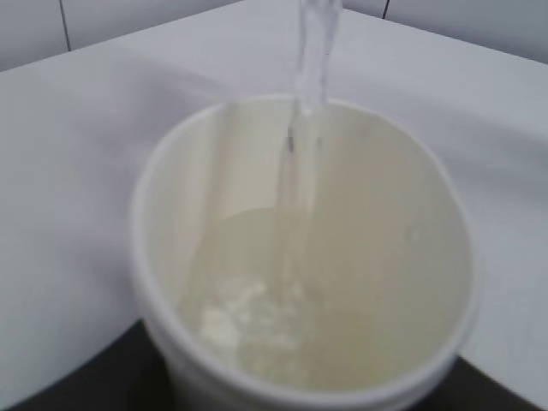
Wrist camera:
Next, the distance between the spot at 397,117 and the spot at 51,282. Give it in centimeters. A rough figure will do. Tell me briefly.
Looks like 29 centimeters.
Give an estimate of the distance between the spot at 460,118 and the spot at 104,284. Give it in centimeters. A rough figure will do. Tell me briefly.
approx 33 centimeters
Tell me if the spot at 460,118 is nearer to the camera than 24 centimeters. Write 1 for yes and 0 for no.
0
What distance separates the spot at 101,14 from the spot at 415,90 in centimeters? A rough figure will do. Tell me briefly.
They're about 32 centimeters apart.
